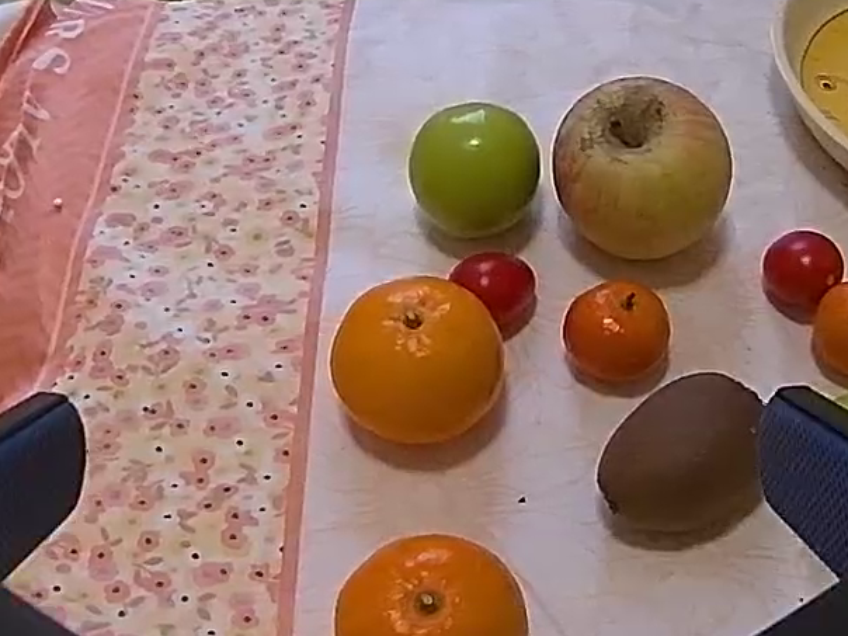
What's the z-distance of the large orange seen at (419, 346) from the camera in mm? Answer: 358 mm.
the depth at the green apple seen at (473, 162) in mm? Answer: 423 mm.
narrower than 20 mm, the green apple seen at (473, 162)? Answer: No.
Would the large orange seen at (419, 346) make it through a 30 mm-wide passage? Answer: No.
